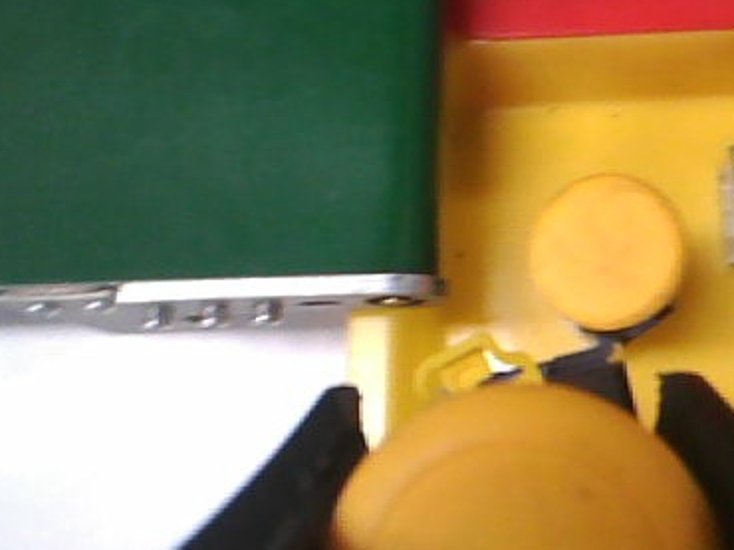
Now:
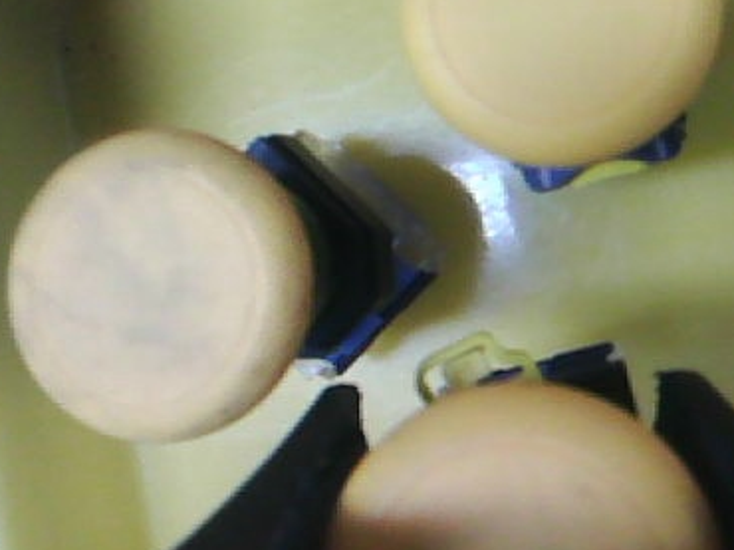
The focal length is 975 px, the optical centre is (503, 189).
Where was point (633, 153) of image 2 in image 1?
out of view
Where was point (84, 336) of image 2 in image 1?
[574, 266]
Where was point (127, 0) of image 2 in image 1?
[495, 116]
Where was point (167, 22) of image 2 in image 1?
[518, 134]
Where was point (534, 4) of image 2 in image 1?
out of view
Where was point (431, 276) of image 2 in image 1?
[674, 310]
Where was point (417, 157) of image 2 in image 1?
hidden
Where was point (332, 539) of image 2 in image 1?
on the gripper
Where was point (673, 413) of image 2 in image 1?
on the gripper
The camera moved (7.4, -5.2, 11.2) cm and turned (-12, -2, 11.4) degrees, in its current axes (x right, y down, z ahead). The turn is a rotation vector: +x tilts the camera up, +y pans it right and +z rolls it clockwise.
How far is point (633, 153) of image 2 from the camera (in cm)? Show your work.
Match in image 1: out of view, so can't triangulate
Estimated depth: about 14.6 cm
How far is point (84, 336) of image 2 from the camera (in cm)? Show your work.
Match in image 1: (574, 266)
Lens distortion: small
Corrected for the turn = (574, 266) rotated by (12, 2, -11.4) degrees = (602, 43)
Shift in x = 602 - 84 = 518 px
Pixels from centre = 602 - 503 = 99 px
Depth = (focal length * move right - pixels from centre * move ahead) / shift = (975 * 7.4 - 99 * 11.2) / 518 = (7215 - 1108.8) / 518 = 6106.2 / 518 = 11.8 cm
